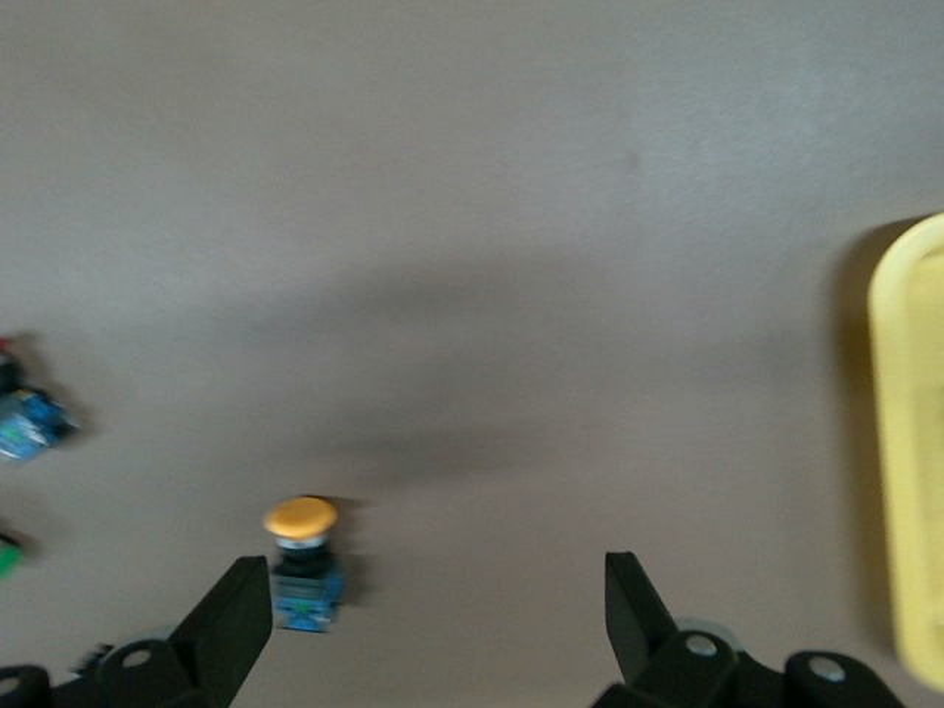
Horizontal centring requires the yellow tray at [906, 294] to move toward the left.
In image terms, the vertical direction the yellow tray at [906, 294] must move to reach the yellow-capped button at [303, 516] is down.
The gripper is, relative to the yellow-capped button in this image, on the right.
